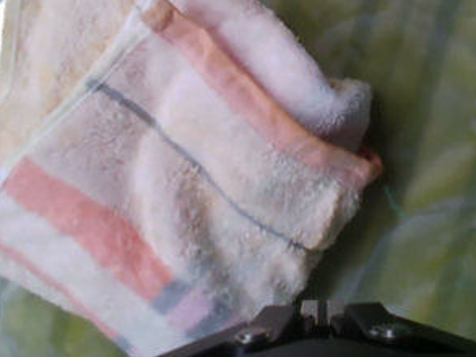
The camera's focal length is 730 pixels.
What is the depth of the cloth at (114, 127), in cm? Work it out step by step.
True span ≈ 17.8 cm
Edges: (1, 58), (320, 252)
Apparent span = sqrt((320 - 1)^2 + (252 - 58)^2) = 373 px
Distance = focal length * true span / apparent span = 730 * 17.8 / 373 = 34.8 cm
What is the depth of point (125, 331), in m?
0.360
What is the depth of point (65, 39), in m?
0.349
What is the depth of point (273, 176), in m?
0.341
